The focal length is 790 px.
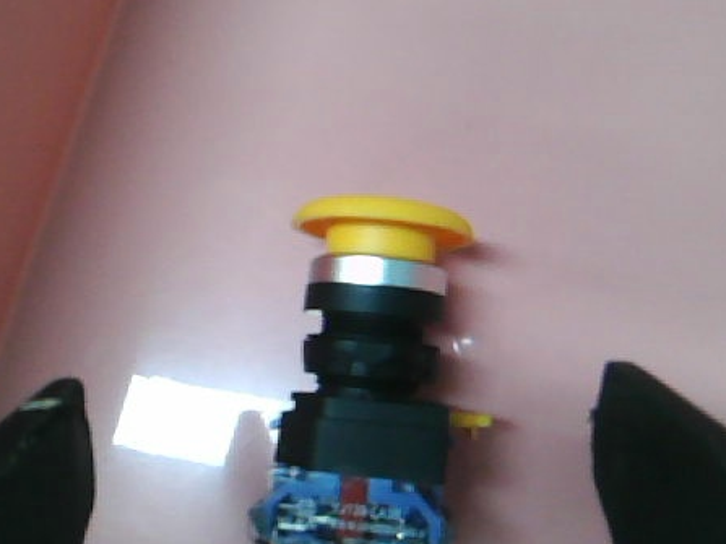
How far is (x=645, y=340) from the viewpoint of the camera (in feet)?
0.582

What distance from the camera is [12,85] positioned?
175 millimetres

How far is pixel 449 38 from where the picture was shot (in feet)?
0.654

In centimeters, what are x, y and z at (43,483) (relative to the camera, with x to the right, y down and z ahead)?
(-3.8, 2.5, 9.7)

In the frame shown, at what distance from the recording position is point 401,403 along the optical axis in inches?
5.66

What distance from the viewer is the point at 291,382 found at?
0.178 metres

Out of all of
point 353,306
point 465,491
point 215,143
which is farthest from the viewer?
point 215,143

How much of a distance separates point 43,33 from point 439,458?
13.1 centimetres

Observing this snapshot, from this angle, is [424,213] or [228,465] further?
[228,465]

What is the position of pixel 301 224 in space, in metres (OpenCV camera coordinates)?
(-0.013, -0.010, 0.162)

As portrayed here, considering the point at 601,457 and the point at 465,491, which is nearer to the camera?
the point at 601,457

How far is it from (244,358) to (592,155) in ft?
0.310

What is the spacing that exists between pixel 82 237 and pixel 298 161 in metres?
0.054

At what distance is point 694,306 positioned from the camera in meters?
0.179

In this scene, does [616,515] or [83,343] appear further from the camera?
[83,343]

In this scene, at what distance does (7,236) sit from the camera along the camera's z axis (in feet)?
0.606

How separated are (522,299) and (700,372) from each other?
4.0cm

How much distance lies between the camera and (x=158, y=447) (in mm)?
175

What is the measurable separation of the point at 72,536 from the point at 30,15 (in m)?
0.121

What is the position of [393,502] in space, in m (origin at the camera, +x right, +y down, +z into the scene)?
(0.005, 0.039, 0.137)

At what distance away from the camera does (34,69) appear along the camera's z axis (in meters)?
0.182

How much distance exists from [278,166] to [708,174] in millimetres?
102

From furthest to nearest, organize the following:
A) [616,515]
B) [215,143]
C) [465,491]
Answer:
1. [215,143]
2. [465,491]
3. [616,515]
